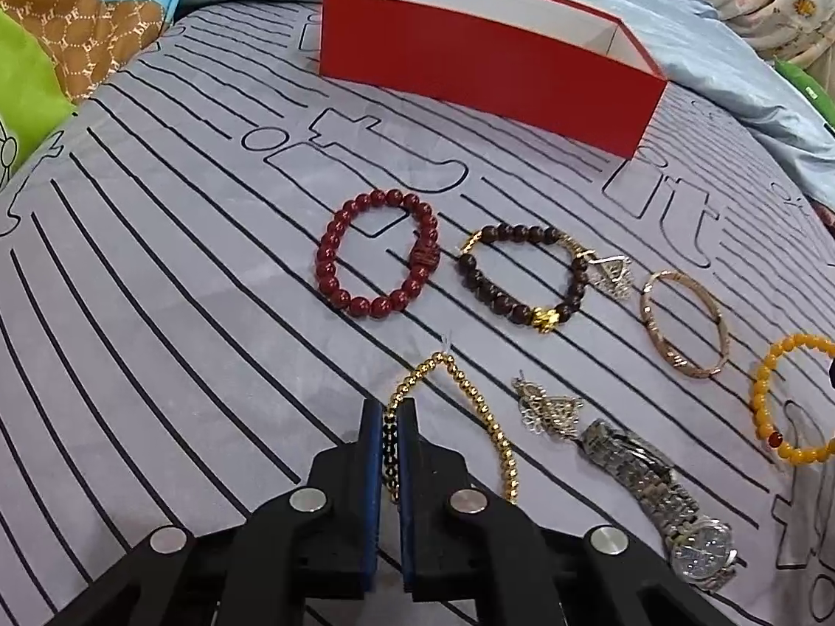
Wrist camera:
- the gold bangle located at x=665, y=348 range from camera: 17.6 centimeters.
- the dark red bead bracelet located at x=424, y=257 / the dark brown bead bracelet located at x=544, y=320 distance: 5.5 centimeters.
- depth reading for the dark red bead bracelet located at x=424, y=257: 18.4 centimeters.
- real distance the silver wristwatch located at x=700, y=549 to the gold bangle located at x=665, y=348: 9.2 centimeters.
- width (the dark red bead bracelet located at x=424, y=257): 5.0 centimeters.
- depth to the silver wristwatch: 11.2 centimeters.
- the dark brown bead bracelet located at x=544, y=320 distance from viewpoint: 17.3 centimeters.
